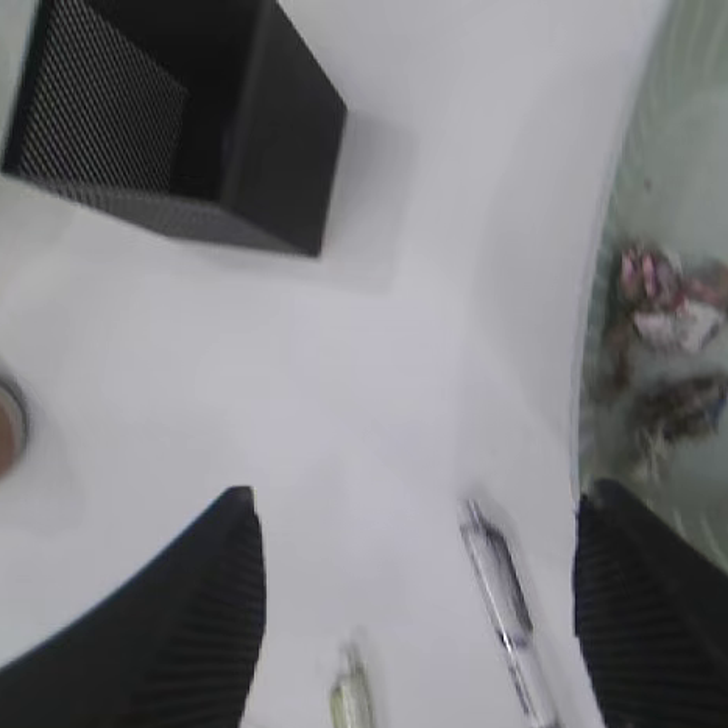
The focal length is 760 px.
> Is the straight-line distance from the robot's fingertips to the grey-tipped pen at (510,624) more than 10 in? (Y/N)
N.
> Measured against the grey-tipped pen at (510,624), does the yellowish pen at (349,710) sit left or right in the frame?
left
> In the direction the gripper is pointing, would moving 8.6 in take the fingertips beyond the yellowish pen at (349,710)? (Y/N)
Y.
